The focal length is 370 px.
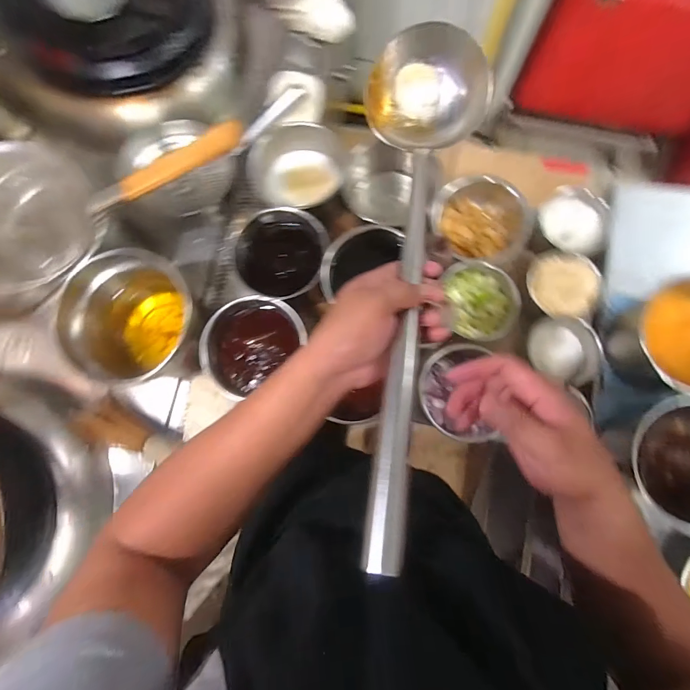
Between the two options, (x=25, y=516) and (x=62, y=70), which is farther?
(x=62, y=70)

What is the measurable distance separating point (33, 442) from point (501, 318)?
914mm

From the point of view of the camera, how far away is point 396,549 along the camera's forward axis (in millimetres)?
272

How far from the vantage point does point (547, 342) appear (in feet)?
2.273

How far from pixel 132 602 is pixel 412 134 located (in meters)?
0.583

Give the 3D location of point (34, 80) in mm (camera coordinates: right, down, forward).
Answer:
(-698, -595, 844)

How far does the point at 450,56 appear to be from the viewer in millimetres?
456

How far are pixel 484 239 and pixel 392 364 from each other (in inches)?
20.93

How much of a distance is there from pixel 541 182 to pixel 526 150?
156mm

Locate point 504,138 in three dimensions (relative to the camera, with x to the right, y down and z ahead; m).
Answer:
(0.689, -0.893, 1.621)

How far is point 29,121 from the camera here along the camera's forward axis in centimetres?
89.5

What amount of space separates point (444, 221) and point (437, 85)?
0.247 meters

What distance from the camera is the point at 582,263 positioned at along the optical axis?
652 mm

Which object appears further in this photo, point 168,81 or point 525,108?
point 525,108

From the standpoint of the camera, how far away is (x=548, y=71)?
4.739 ft

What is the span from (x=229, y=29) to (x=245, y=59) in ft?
0.236

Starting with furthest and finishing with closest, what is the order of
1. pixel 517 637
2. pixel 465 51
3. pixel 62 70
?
pixel 62 70 → pixel 465 51 → pixel 517 637

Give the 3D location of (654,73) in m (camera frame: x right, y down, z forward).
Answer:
(1.054, -0.924, 1.275)

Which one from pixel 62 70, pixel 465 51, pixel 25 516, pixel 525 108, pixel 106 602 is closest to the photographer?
pixel 106 602

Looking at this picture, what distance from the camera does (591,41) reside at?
4.300 ft

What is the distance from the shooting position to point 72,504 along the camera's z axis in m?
0.729

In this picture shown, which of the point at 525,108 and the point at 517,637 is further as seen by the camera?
the point at 525,108

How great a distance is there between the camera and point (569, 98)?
4.841 feet
